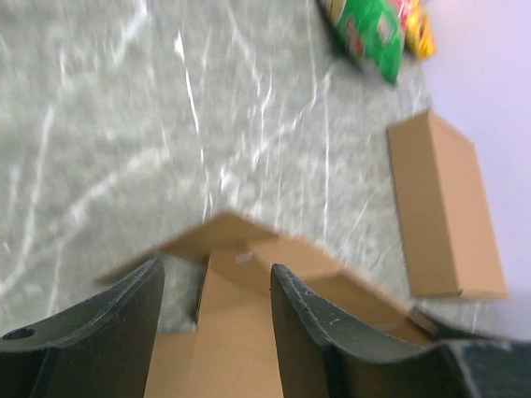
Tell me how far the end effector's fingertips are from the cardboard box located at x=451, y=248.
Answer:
From the end effector fingertips to the cardboard box located at x=451, y=248 it is 0.42 m.
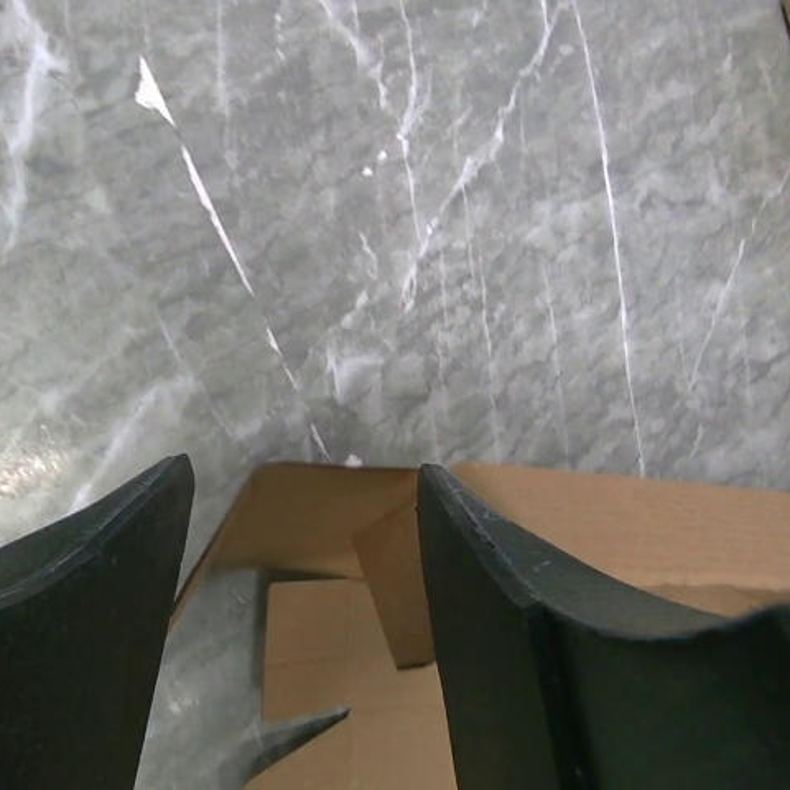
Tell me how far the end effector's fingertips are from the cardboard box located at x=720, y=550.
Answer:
From the end effector fingertips to the cardboard box located at x=720, y=550 it is 0.10 m.
